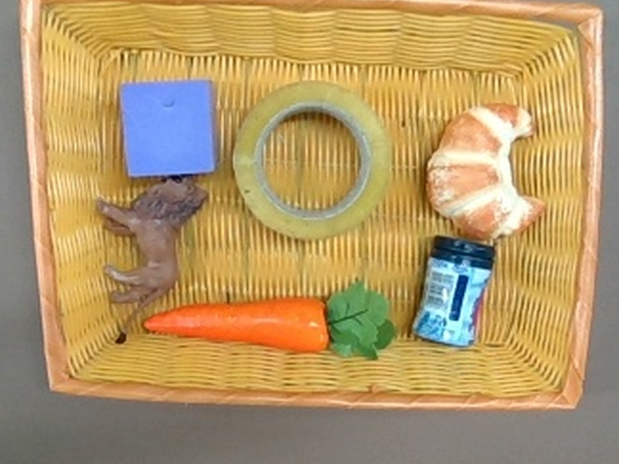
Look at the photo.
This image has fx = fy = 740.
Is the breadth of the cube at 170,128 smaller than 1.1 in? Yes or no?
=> No.
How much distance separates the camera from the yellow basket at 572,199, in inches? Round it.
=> About 21 in from the camera.
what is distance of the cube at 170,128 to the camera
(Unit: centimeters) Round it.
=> Its depth is about 50 cm.
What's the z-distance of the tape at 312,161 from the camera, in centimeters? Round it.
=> Its depth is about 57 cm.
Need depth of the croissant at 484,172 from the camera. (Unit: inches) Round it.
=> That's 21 in.
